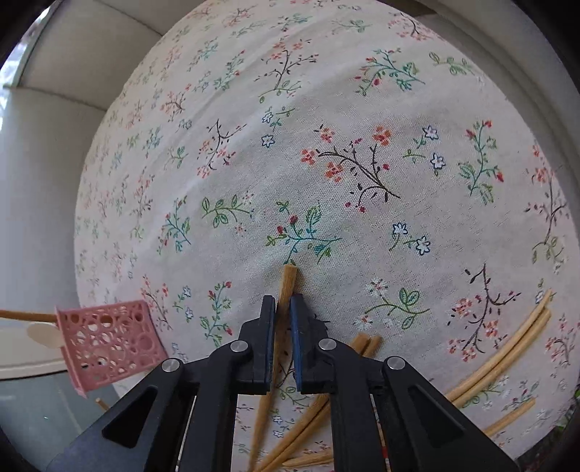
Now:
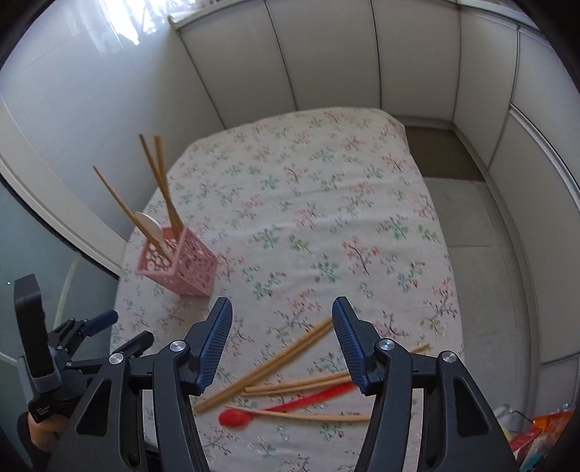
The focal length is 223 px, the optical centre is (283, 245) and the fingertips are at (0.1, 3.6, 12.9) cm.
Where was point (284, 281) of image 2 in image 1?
[235, 297]
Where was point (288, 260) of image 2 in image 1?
[220, 252]
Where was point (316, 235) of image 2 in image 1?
[242, 172]
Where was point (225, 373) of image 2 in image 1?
[251, 447]
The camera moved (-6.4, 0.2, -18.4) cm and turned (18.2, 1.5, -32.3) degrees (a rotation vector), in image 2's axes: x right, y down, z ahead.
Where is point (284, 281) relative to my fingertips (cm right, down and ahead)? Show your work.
Same point in image 1: (235, 297)
Lens distortion: small
With the camera's turn undone = (235, 297) rotated by (-18.2, -1.5, 32.3) degrees = (180, 335)
Disparity in x = 180 - 284 = -104 px
Pixels from centre = 180 - 283 = -103 px
Depth = (focal length * move right - pixels from centre * move ahead) / disparity = (223 * (-6.4) - (-103) * (-18.4)) / (-104) = (-1427.2 - 1895.2) / (-104) = -3322.4 / (-104) = 31.9 cm
Right of the camera = (x - centre x) * depth / focal length = (284 - 283) * 31.9 / 223 = 0.1 cm
Down from the camera = (y - centre y) * depth / focal length = (281 - 245) * 31.9 / 223 = 5.1 cm
Offset = (right, down, depth) - fingertips = (0.1, 5.1, 31.9) - (0.1, 3.6, 12.9) = (0.0, 1.5, 19.0) cm
Between the fingers? no
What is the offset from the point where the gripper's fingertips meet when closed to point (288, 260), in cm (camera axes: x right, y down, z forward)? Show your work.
Same point in image 1: (220, 252)
Lens distortion: small
With the camera's turn undone = (220, 252) rotated by (-18.2, -1.5, 32.3) degrees = (198, 283)
Disparity in x = 198 - 288 = -90 px
Pixels from centre = 198 - 283 = -85 px
Depth = (focal length * move right - pixels from centre * move ahead) / disparity = (223 * (-6.4) - (-85) * (-18.4)) / (-90) = (-1427.2 - 1564) / (-90) = -2991.2 / (-90) = 33.2 cm
Right of the camera = (x - centre x) * depth / focal length = (288 - 283) * 33.2 / 223 = 0.7 cm
Down from the camera = (y - centre y) * depth / focal length = (260 - 245) * 33.2 / 223 = 2.2 cm
Offset = (right, down, depth) - fingertips = (0.7, 2.2, 33.2) - (0.1, 3.6, 12.9) = (0.6, -1.4, 20.3) cm
Between the fingers? no
